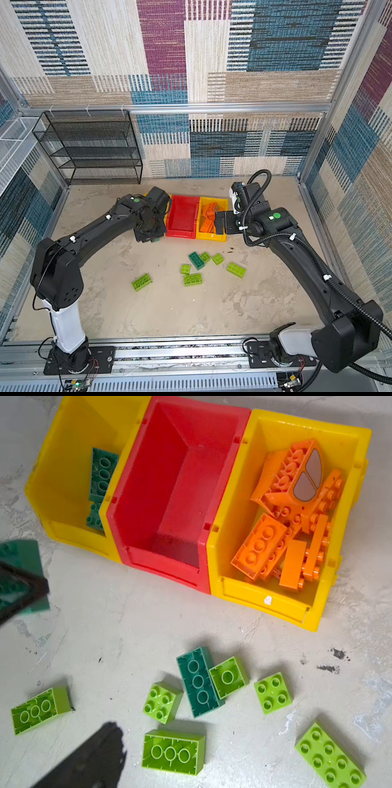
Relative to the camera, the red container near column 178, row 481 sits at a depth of 39 centimeters.
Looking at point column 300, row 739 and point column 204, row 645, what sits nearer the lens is point column 300, row 739.
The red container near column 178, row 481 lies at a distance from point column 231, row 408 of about 13 centimeters.
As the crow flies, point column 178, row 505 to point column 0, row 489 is 32 centimeters.
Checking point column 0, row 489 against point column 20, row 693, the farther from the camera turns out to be point column 0, row 489.
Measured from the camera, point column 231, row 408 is 29 centimeters away.
